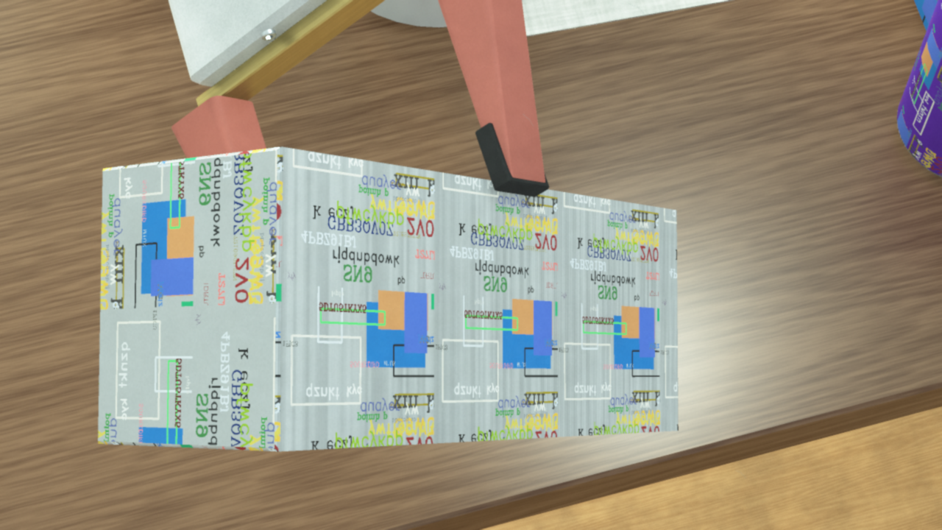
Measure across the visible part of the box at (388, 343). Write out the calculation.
Actual size ≈ 7.5 cm
Edge pixels: (388, 164), (388, 445)
Apparent size = 445 - 164 = 281 px
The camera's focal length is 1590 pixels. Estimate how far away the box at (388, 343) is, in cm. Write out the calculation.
Distance from the camera = focal length × actual size / apparent size = 1590 × 7.5 / 281 = 42.4 cm
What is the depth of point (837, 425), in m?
0.77
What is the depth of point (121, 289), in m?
0.43
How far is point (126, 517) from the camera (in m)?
0.73
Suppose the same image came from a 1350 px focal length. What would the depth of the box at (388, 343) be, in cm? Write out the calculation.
Distance from the camera = focal length × actual size / apparent size = 1350 × 7.5 / 281 = 36.0 cm
